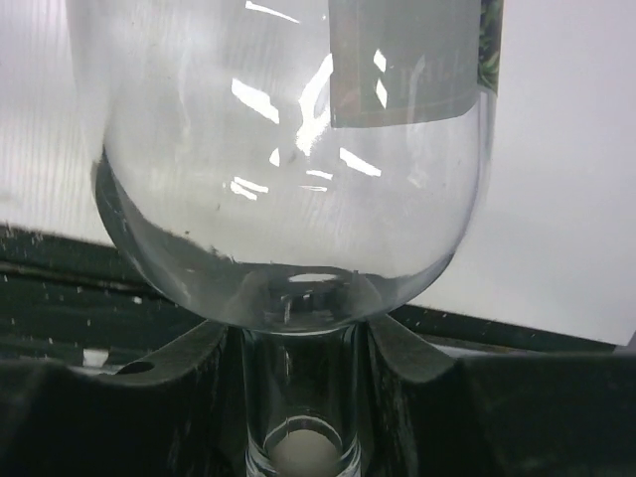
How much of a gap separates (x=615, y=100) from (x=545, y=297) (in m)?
0.172

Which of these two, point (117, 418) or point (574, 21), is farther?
point (574, 21)

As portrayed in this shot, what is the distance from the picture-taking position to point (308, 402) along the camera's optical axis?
135 mm

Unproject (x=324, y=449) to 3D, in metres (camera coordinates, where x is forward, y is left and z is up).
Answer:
(0.128, -0.001, -0.069)

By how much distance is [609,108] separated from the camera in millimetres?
307

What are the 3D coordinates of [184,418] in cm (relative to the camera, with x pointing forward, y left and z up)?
(6.2, 2.2, -2.9)

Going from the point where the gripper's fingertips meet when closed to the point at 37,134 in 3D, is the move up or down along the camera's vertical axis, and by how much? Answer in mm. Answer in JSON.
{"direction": "up", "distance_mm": 83}

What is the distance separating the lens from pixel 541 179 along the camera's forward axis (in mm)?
314

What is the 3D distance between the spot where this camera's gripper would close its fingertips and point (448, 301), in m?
0.218

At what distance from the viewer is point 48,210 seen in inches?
9.60

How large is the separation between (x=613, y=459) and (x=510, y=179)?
313 millimetres

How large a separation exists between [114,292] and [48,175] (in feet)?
0.284

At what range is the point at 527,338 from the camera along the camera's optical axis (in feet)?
1.195

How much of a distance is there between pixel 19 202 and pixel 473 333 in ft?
1.176

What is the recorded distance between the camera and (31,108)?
0.738ft

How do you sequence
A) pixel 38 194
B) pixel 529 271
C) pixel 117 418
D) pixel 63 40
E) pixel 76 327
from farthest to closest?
pixel 529 271, pixel 76 327, pixel 38 194, pixel 63 40, pixel 117 418

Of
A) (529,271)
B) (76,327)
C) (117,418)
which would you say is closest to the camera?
(117,418)

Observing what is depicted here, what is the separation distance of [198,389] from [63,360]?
269mm

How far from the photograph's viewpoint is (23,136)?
229 millimetres

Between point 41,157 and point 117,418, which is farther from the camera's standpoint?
point 41,157

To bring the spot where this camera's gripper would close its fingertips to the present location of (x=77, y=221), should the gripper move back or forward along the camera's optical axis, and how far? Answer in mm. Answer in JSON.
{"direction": "forward", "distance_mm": 100}

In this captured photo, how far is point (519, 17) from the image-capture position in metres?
0.269

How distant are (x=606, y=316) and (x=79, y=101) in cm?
47.6

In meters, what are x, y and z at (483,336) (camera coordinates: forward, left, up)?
(0.352, -0.148, -0.087)

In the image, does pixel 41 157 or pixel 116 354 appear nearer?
pixel 41 157

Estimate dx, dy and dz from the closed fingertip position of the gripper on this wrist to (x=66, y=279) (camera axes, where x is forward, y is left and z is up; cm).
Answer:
(11.1, 16.6, -0.7)

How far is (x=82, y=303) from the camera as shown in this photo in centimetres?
26.7
